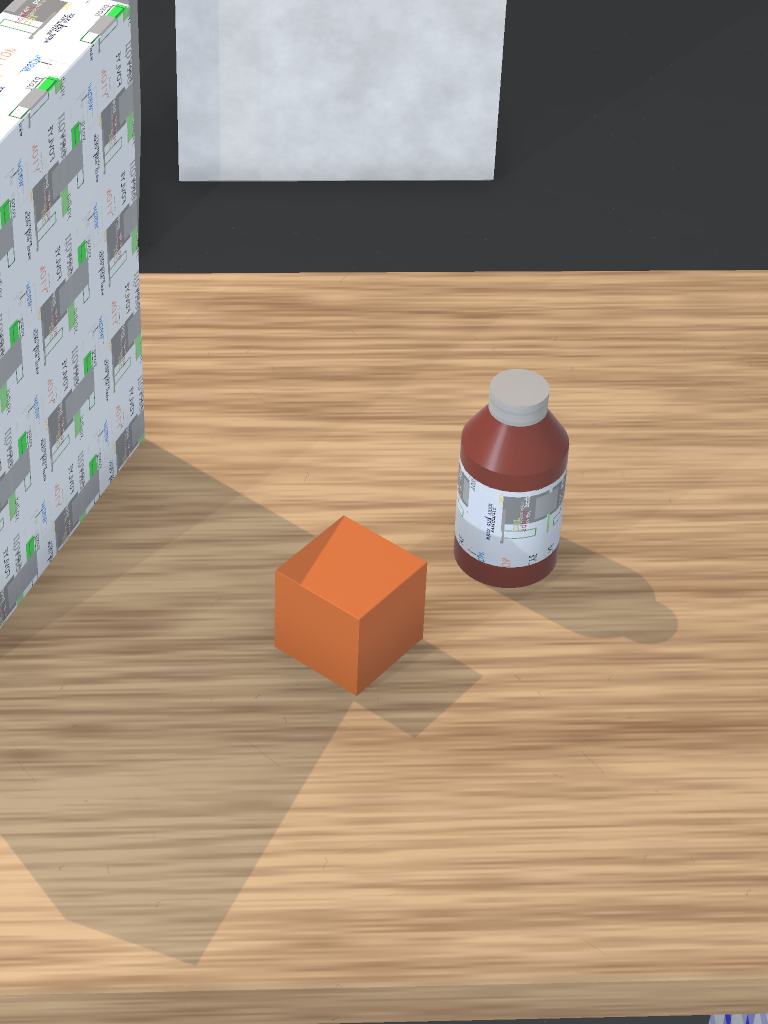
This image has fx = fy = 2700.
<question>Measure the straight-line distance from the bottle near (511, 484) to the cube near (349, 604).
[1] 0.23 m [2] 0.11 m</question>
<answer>[2] 0.11 m</answer>
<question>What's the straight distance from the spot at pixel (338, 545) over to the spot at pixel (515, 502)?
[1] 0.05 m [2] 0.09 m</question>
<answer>[2] 0.09 m</answer>
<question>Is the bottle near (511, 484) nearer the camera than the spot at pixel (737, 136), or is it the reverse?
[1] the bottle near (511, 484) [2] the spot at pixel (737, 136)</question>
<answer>[1] the bottle near (511, 484)</answer>
